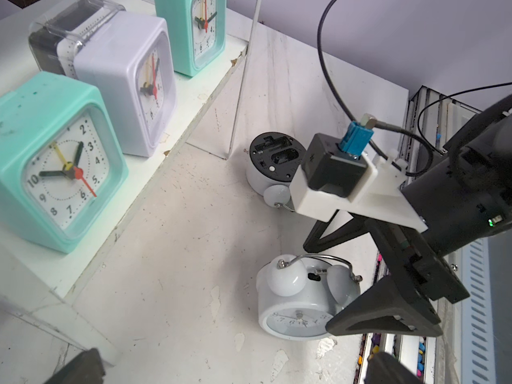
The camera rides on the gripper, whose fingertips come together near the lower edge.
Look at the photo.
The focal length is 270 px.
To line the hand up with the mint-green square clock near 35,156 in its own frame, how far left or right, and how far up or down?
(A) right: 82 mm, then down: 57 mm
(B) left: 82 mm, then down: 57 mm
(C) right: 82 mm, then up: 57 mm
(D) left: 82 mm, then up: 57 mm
D
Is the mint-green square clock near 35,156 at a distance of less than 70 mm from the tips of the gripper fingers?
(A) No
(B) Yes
A
